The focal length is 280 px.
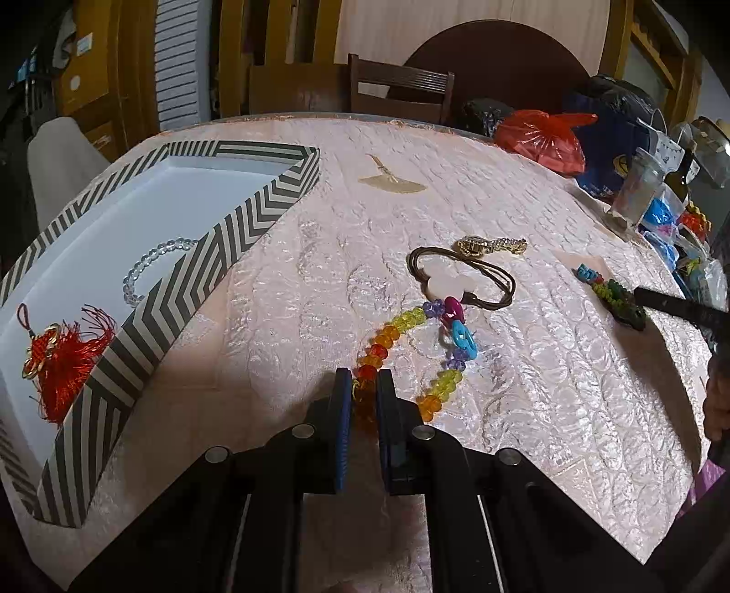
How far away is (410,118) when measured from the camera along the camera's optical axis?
822 mm

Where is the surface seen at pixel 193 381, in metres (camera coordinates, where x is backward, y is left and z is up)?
(-0.115, 0.083, -0.036)

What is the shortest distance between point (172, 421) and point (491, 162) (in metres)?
0.54

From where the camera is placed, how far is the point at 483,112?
66.6 cm

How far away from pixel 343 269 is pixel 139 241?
0.17 meters

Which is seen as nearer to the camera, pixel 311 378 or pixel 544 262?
pixel 311 378

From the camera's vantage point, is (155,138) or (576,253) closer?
(576,253)

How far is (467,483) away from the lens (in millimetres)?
55

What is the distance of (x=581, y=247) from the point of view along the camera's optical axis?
0.864 feet

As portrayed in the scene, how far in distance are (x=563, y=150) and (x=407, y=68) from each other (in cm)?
60.9

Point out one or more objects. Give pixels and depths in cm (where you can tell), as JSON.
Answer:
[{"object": "striped tray", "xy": [218, 255], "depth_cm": 14.3}, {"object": "rainbow bead bracelet", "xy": [413, 351]}]

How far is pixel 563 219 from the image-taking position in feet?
1.02

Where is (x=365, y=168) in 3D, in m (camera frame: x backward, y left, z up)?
(-0.296, 0.000, 0.160)

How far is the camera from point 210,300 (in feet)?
0.48

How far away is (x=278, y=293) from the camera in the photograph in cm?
15.8

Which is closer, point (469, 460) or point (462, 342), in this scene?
point (469, 460)

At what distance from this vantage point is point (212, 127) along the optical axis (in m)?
0.41

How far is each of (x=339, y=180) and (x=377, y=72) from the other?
0.78m
